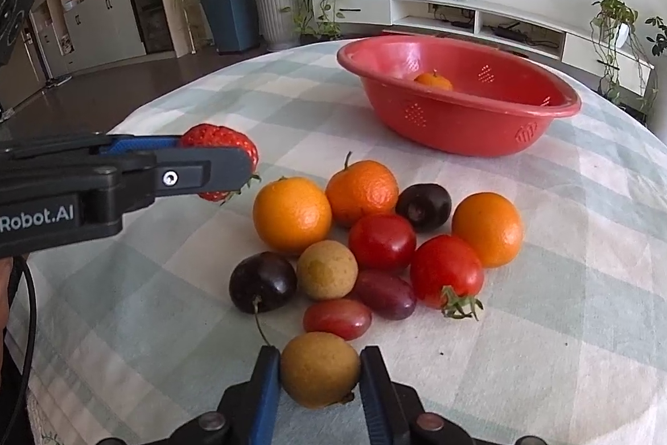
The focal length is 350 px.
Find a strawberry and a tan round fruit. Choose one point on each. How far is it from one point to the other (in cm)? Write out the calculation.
Strawberry: pixel (210, 136), depth: about 14.2 cm
Tan round fruit: pixel (318, 367), depth: about 10.7 cm
Difference across the image: about 10.2 cm
Depth difference = 14.2 - 10.7 = 3.5 cm
Straight-line distance = sqrt(difference across the image^2 + depth difference^2) = sqrt(10.2^2 + 3.5^2) = 10.8 cm
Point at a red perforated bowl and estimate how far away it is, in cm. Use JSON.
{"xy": [416, 110], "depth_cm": 19.5}
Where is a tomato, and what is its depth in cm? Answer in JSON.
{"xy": [448, 272], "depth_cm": 13.1}
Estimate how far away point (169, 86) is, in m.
1.90
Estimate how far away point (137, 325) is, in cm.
15.6
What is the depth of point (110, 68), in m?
2.87
